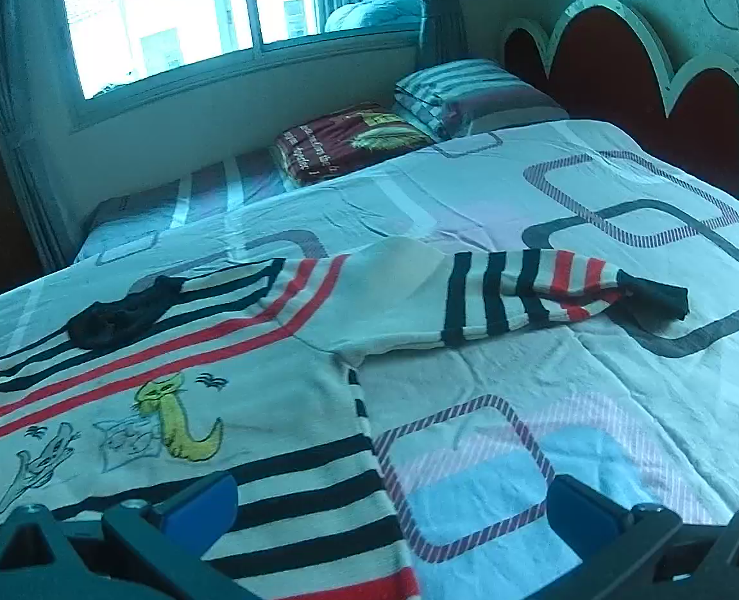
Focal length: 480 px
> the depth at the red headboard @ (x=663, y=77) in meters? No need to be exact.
1.2 meters
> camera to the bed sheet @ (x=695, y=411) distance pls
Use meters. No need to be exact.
0.3 meters
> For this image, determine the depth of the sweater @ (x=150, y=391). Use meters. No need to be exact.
0.4 meters
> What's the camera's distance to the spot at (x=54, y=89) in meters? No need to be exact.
1.6 meters
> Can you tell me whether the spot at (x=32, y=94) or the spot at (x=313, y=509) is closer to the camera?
The spot at (x=313, y=509)
